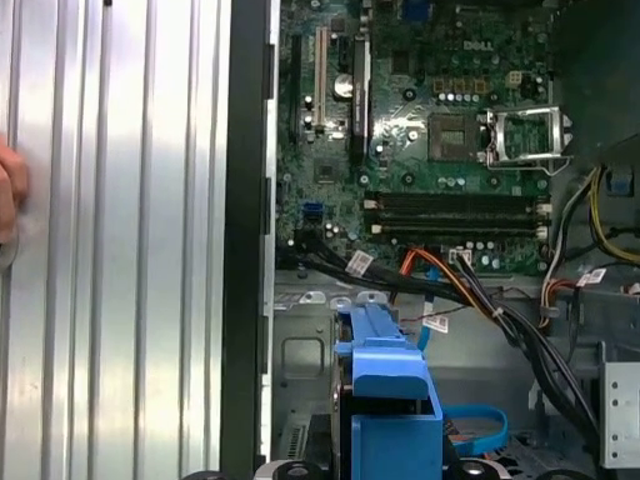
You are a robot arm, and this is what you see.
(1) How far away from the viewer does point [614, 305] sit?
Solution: About 32 centimeters.
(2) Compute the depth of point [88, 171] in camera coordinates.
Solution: About 45 centimeters.
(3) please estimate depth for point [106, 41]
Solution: About 46 centimeters.
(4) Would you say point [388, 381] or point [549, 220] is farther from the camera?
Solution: Point [549, 220].
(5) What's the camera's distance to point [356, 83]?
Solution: About 36 centimeters.
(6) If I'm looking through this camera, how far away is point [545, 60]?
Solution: About 43 centimeters.
